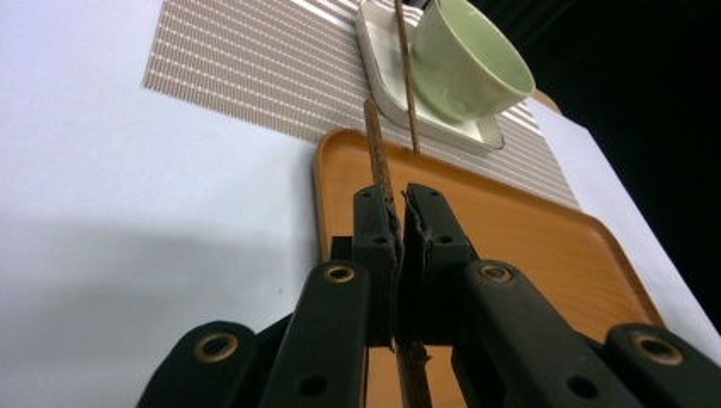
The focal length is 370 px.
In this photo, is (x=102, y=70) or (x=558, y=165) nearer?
(x=102, y=70)

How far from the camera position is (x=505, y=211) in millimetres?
314

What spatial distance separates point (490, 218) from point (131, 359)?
0.252m

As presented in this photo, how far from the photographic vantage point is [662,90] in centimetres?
119.5

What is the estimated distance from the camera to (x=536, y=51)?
146.9 centimetres

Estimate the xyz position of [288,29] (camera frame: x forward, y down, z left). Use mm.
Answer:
(275, -131, 54)

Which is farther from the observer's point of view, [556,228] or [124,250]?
[556,228]

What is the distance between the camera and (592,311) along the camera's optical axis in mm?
311

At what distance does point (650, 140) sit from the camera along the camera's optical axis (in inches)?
47.14

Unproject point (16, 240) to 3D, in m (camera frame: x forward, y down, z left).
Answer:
(0.120, 0.012, 0.112)

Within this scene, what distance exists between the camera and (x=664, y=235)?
43.00 inches

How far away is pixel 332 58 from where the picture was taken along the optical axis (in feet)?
0.954

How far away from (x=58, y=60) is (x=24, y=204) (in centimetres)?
7.3

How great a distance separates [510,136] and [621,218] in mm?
233

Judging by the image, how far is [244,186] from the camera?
18.1cm

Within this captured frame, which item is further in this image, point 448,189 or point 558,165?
point 558,165

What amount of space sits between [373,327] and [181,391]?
0.041 metres

